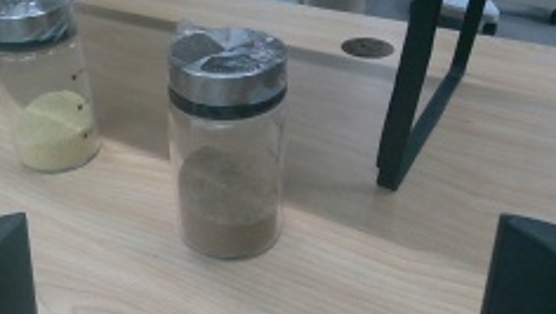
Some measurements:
- how long the brown-spice jar near column 227, row 142 is? Give it in cm. Tell me briefly.
- My estimate is 13.6 centimeters.
- Let me know the depth of the yellow-spice jar near column 41, row 76. Give it in cm. Tell me briefly.
- I'd say 36.0 centimeters.
- Give the 3D distance separating the brown-spice jar near column 227, row 142 and the yellow-spice jar near column 41, row 76. Give it in cm. Tell me briefly.
- I get 16.1 centimeters.
- Find the distance between the brown-spice jar near column 227, row 142 and the camera. Give it in cm. Tell me briefly.
- It's about 27.8 centimeters away.
